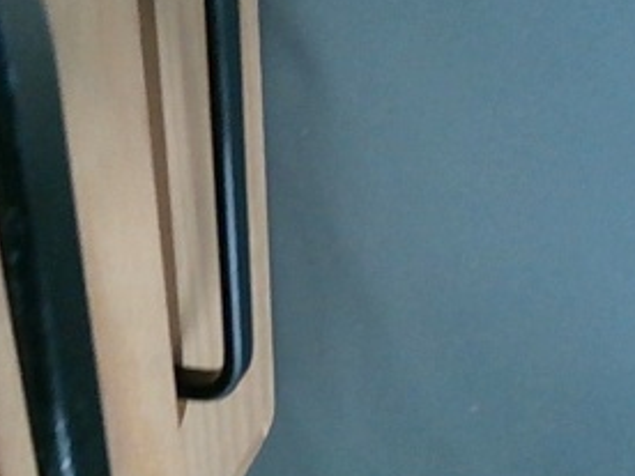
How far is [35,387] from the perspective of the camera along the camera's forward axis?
13.5 centimetres

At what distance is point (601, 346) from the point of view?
41.2 centimetres

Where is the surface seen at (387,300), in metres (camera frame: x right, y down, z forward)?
(0.033, 0.030, 0.433)

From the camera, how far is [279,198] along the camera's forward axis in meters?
0.430

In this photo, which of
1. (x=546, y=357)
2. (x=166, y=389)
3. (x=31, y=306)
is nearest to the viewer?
(x=31, y=306)

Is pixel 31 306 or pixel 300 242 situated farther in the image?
pixel 300 242

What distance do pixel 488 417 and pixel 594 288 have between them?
0.084m

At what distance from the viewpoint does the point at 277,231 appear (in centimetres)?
43.7

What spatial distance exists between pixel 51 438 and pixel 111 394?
0.087 m

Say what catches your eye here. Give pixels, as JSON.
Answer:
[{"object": "bottom drawer", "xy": [199, 141]}]

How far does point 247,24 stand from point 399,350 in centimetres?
17.2

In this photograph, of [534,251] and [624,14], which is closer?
[624,14]

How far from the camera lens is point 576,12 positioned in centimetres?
36.5

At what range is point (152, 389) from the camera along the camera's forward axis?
250 millimetres

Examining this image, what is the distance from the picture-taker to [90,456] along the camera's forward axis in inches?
5.66

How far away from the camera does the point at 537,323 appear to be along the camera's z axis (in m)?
0.417

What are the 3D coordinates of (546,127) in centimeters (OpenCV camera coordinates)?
(9.3, -4.5, 38.4)

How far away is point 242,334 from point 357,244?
14.3cm
